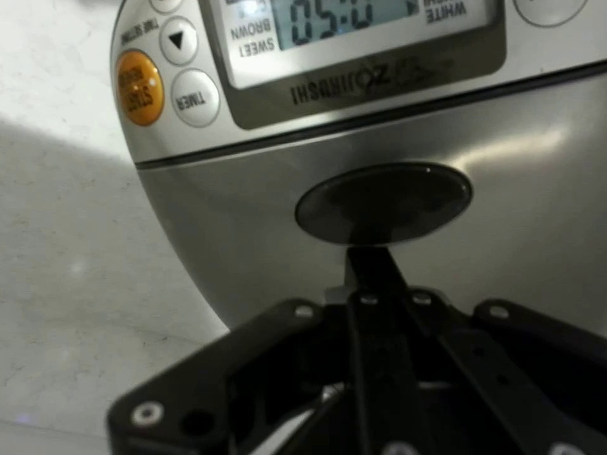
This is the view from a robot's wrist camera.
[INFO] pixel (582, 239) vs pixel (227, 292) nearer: Pixel (582, 239)
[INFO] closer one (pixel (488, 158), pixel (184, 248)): Pixel (488, 158)
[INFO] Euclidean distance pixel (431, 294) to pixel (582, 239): 8 centimeters
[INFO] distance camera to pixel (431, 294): 13 centimeters
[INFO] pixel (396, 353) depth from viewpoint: 10 centimeters
